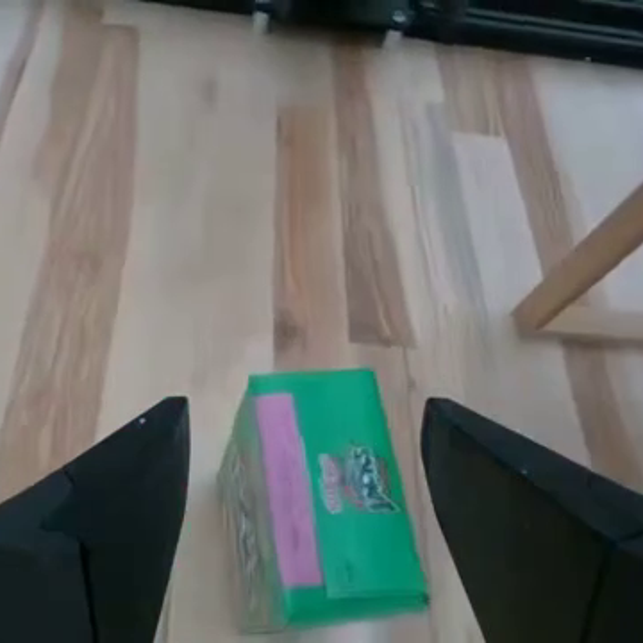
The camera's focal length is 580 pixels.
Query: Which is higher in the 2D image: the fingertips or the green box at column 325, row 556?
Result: The fingertips.
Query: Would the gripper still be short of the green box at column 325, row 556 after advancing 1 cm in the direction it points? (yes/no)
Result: Yes.
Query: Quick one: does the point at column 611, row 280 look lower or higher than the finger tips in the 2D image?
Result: Higher.
